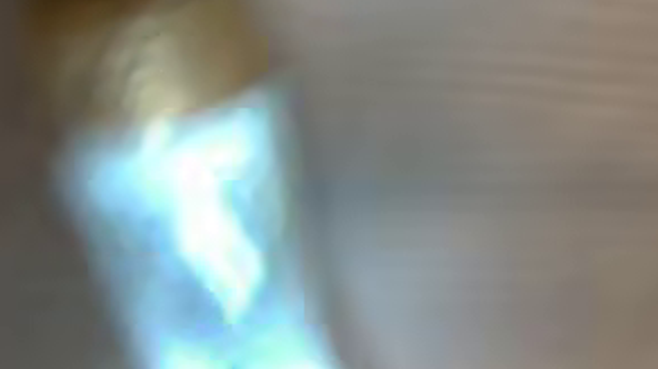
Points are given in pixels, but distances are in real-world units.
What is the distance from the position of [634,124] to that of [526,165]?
0.122ft

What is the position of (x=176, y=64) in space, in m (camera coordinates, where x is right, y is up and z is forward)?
(-0.038, 0.031, 0.199)

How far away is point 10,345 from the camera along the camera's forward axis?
0.224m

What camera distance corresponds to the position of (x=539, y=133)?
8.55 inches

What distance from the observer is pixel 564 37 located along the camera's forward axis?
0.678 ft

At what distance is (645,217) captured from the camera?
0.762 feet

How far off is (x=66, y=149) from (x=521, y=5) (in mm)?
128

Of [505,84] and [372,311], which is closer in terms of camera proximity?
[505,84]

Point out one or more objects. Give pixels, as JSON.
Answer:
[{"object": "tube", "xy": [228, 349]}]

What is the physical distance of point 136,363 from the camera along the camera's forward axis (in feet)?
0.756

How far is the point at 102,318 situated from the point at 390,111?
0.103m

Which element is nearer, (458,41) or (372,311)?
(458,41)

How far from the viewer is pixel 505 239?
9.03 inches

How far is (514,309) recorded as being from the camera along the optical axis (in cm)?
24.0

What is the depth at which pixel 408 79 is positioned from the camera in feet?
0.679

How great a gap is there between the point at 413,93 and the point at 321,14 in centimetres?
3.3

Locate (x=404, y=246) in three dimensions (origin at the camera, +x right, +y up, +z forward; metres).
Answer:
(0.024, -0.019, 0.226)
